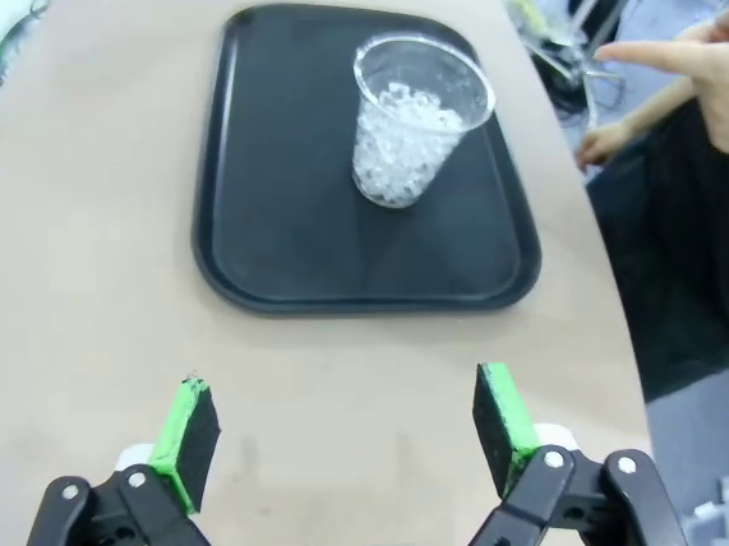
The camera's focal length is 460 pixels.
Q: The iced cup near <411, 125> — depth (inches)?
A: Somewhere near 11.3 inches.
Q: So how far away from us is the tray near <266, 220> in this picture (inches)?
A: Somewhere near 13.6 inches.
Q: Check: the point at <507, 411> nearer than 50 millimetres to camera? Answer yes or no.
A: No
